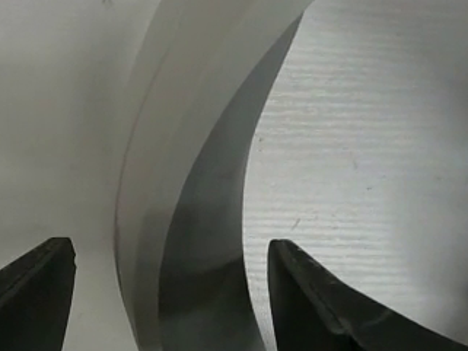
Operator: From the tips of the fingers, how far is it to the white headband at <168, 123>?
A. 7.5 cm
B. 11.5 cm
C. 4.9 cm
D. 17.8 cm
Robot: C.
